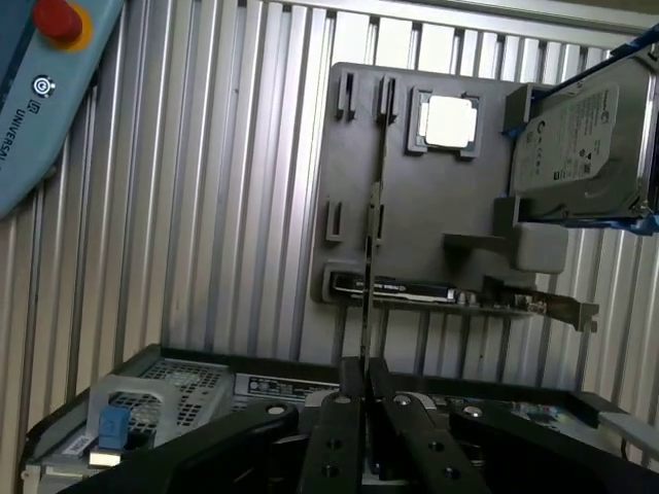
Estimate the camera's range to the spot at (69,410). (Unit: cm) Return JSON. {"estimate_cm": 22.8}
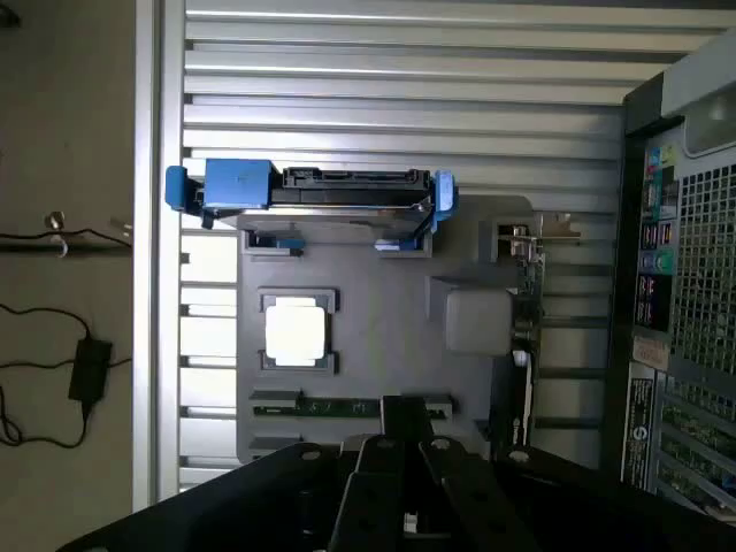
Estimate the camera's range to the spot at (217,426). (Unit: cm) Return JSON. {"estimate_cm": 35.2}
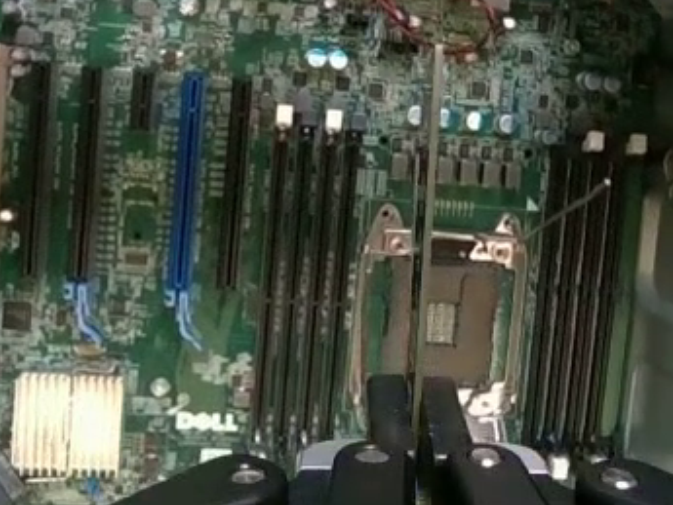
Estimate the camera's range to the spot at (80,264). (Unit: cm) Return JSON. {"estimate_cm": 33.0}
